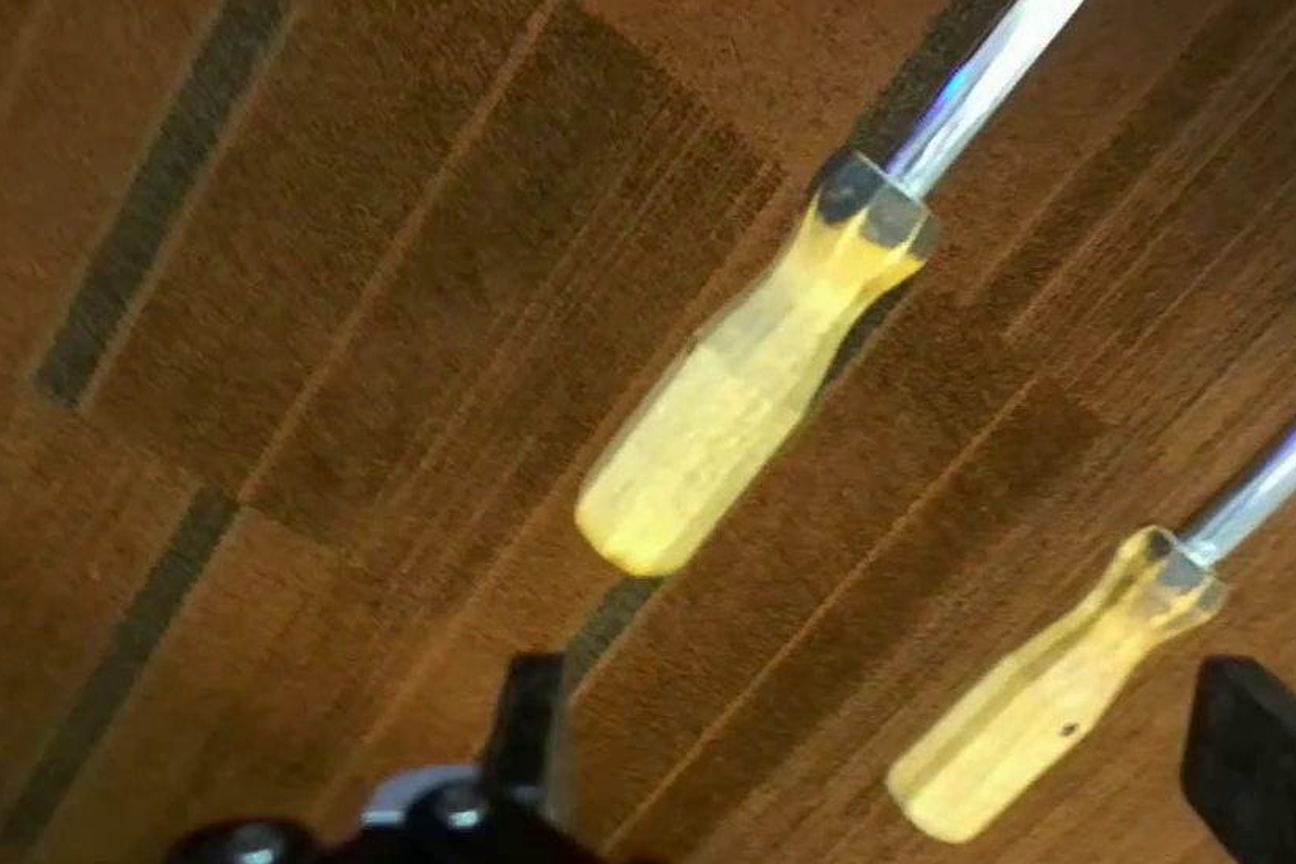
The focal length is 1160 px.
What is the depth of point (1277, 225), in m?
1.148
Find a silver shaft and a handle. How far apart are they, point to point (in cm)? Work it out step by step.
Silver shaft: pixel (1288, 460), depth ≈ 37.0 cm
Handle: pixel (722, 409), depth ≈ 30.0 cm
Difference in the image plane ≈ 18.6 cm
Depth difference = 37.0 − 30.0 = 7.0 cm
Total distance = √(difference in the image plane² + depth difference²) = √(18.6² + 7.0²) = 19.9 cm
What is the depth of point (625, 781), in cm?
144.8
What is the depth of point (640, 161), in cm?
108.1
